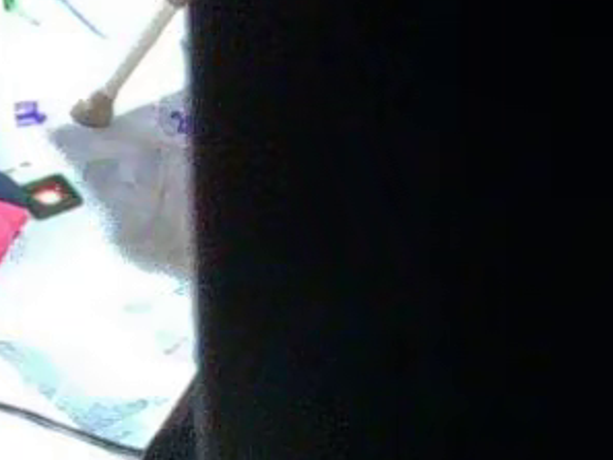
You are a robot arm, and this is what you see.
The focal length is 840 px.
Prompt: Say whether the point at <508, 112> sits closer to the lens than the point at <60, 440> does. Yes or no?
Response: yes

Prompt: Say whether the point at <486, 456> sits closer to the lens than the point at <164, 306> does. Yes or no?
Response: yes

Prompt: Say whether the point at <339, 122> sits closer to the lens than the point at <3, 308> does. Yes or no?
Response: yes

